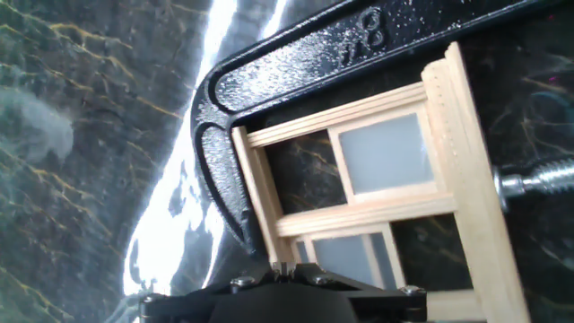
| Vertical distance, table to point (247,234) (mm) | 21 |
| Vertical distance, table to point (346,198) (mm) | 0 |
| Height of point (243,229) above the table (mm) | 18 |
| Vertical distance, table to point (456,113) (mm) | 15 |
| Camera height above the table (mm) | 240 |
